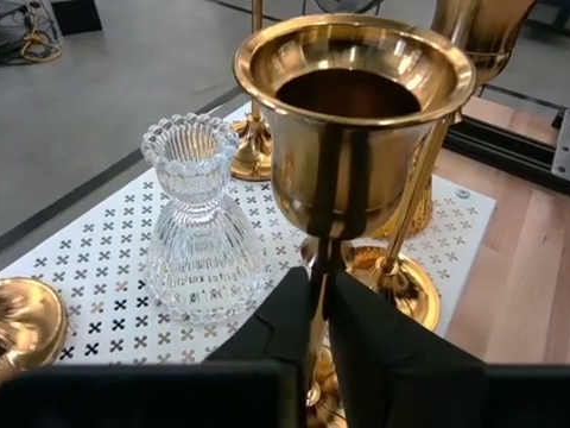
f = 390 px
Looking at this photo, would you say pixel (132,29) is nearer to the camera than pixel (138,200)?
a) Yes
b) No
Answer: b
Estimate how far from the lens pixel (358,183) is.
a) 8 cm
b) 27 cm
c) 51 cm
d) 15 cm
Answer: a
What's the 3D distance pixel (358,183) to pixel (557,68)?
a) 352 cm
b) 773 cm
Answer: a
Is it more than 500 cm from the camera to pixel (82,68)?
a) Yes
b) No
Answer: b
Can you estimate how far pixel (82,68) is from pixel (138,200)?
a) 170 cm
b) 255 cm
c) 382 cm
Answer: b
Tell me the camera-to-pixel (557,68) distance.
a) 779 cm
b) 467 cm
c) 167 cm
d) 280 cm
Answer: d
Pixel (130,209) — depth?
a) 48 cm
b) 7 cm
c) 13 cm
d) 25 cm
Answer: d
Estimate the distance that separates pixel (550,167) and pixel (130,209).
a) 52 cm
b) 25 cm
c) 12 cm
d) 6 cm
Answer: a
